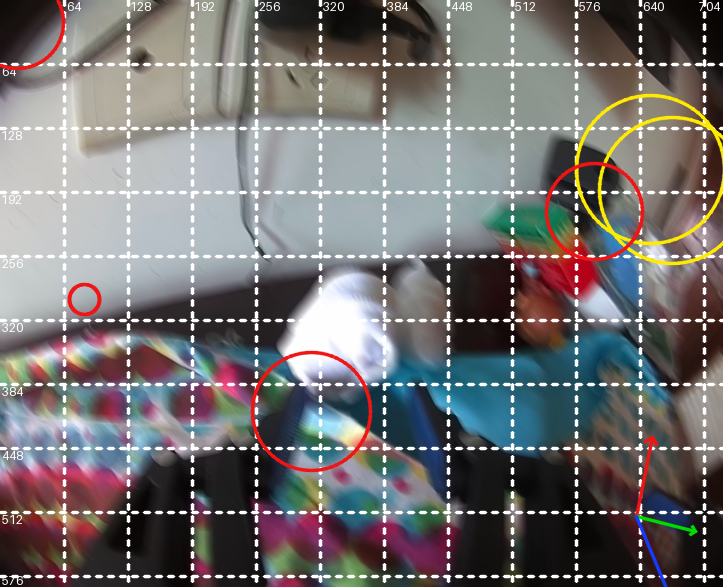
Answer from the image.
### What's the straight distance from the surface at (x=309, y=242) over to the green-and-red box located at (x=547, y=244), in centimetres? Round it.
17 centimetres

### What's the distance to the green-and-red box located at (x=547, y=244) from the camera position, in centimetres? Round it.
16 centimetres

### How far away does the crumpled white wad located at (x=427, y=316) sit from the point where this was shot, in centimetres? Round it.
14 centimetres

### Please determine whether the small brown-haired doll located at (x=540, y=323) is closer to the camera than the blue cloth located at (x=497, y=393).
No

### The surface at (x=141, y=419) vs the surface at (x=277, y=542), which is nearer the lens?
The surface at (x=277, y=542)

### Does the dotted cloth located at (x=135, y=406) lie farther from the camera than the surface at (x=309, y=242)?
No

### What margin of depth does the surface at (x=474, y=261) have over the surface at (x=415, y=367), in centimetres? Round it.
12 centimetres

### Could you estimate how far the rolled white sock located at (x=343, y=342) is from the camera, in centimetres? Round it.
11 centimetres

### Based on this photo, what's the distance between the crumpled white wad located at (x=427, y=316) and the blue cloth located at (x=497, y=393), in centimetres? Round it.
6 centimetres

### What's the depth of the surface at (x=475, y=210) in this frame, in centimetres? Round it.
24 centimetres

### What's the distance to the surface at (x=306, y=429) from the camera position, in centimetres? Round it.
13 centimetres

